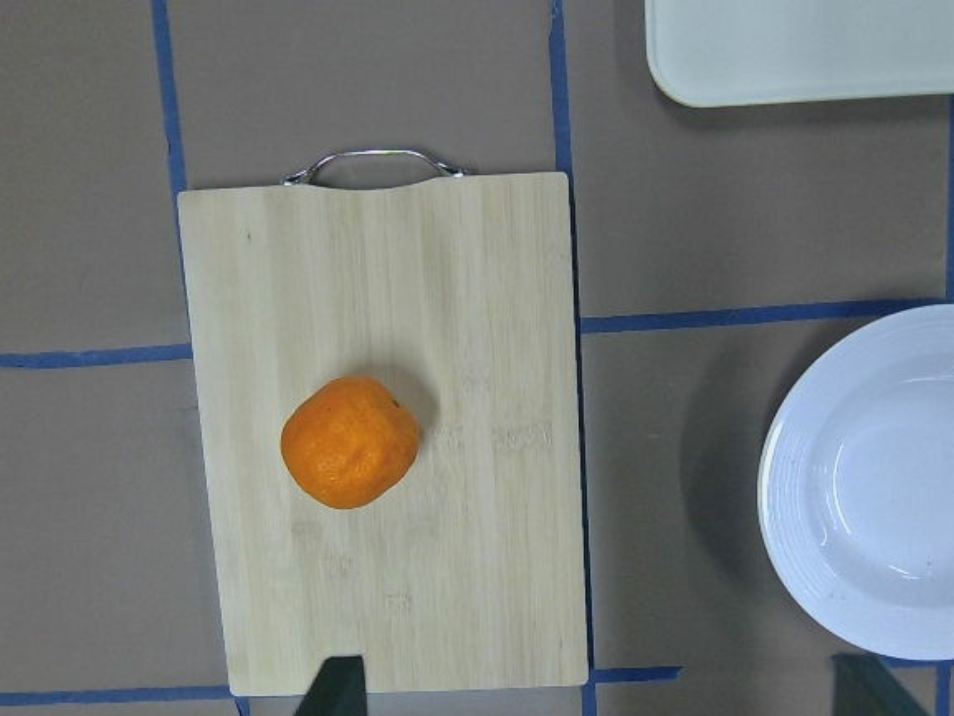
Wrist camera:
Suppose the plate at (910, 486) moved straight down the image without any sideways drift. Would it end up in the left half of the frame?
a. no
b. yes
a
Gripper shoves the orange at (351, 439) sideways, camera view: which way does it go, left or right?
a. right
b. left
b
